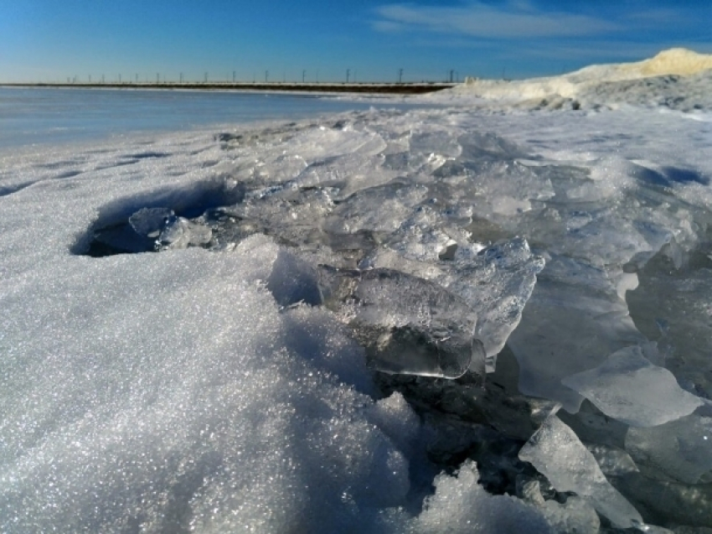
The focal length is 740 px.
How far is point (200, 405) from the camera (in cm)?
67.3
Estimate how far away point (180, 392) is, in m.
0.688
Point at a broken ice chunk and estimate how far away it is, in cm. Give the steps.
Location: (405, 321)
Opposite edges: (320, 274), (482, 361)
Span in the image = √((482 - 320)² + (361 - 274)²) = 184 px
Actual span ≈ 20.0 cm
Depth = focal length × actual span / span in the image = 740 × 20.0 / 184 = 80.4 cm
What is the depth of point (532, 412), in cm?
74.7
